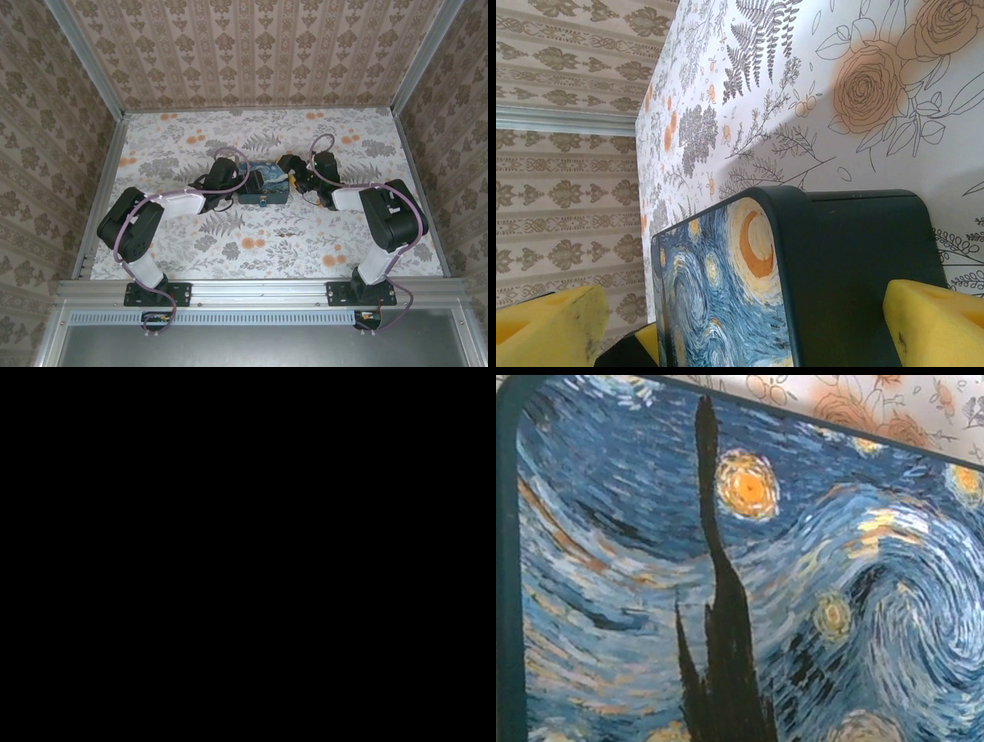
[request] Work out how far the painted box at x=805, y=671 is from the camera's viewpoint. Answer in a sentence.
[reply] The painted box at x=805, y=671 lies at roughly 9.1 cm from the camera.
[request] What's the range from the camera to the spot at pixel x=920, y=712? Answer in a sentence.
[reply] Looking through the camera, the spot at pixel x=920, y=712 is about 10.6 cm away.
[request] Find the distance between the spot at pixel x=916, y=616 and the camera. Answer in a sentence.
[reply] Relative to the camera, the spot at pixel x=916, y=616 sits at a depth of 11.2 cm.
